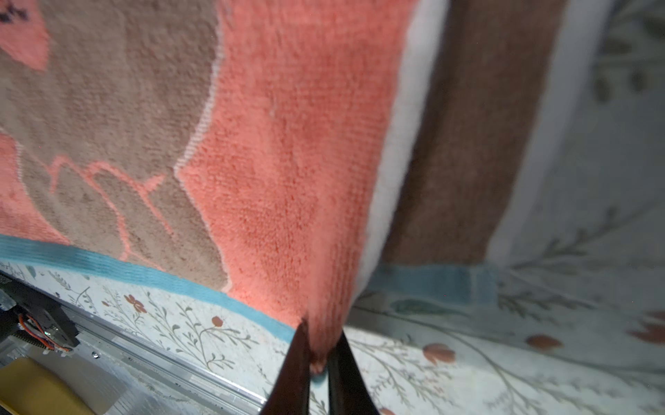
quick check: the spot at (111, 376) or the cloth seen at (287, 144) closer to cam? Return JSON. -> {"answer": "cloth seen at (287, 144)"}
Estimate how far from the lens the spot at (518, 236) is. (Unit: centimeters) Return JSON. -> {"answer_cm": 6.0}
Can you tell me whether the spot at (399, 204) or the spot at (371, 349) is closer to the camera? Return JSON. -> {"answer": "spot at (399, 204)"}
